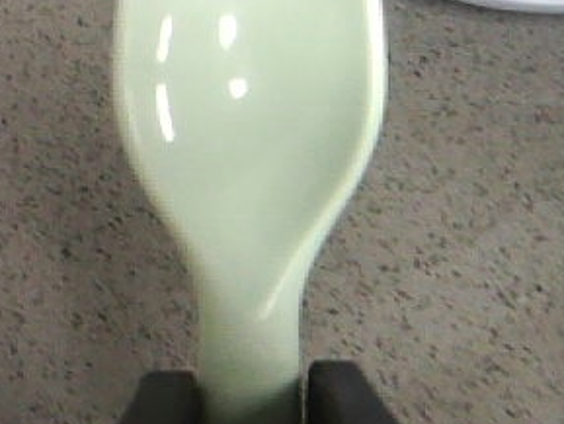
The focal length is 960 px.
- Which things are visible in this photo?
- A pale green spoon-like utensil, two dark gripper fingers, a speckled surface and part of a white object at the upper right edge are visible.
- Has point 133,243 got more than 800 millimeters of space between it and the camera? Answer yes or no.
- No.
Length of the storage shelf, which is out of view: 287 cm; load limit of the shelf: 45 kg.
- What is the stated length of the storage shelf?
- The stated length of the storage shelf is 287 cm.
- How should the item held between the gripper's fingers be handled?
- It should be gripped firmly by its narrow handle and kept steady.
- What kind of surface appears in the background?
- A speckled greyish-brown countertop
